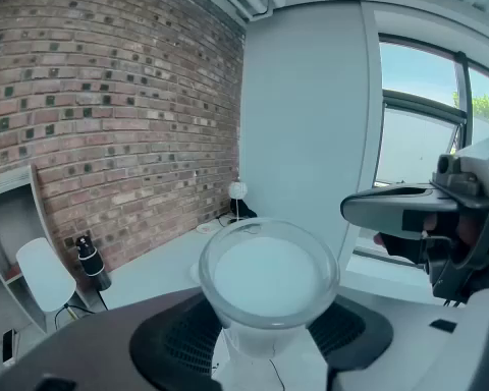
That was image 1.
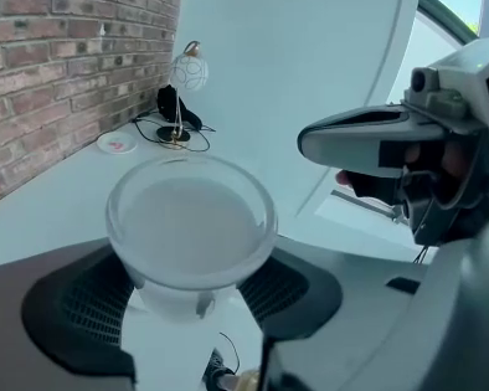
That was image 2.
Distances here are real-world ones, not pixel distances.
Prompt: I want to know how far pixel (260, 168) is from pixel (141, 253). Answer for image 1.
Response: 108.0 cm.

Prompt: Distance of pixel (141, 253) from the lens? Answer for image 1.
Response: 77.5 cm.

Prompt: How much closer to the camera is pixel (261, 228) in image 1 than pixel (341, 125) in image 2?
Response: 5.6 cm.

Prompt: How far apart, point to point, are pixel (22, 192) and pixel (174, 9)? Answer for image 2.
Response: 97.4 cm.

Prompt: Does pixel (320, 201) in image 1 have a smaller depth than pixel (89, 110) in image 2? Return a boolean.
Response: False

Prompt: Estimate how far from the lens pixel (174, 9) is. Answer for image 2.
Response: 55.2 cm.

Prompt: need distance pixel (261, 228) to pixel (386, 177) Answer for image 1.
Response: 177.7 cm.

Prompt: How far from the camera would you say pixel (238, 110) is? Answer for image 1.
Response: 130.1 cm.

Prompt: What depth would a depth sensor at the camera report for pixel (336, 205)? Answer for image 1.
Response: 104.0 cm.

